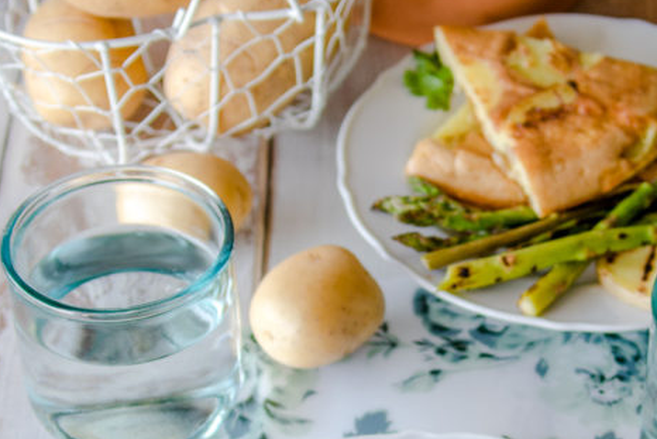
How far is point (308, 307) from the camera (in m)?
0.779
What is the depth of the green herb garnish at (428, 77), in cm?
87.9
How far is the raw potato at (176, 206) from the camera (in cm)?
79.3
